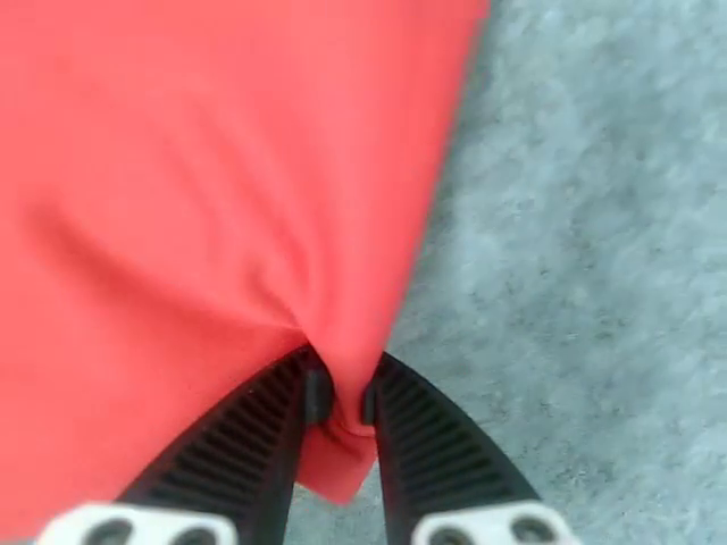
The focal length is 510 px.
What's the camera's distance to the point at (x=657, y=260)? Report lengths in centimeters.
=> 15.2
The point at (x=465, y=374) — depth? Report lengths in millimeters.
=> 150
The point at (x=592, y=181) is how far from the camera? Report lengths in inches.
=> 5.5
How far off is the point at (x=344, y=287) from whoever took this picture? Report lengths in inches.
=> 4.8
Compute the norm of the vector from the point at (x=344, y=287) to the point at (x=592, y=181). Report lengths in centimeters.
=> 7.5
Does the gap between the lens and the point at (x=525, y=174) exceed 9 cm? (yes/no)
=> yes
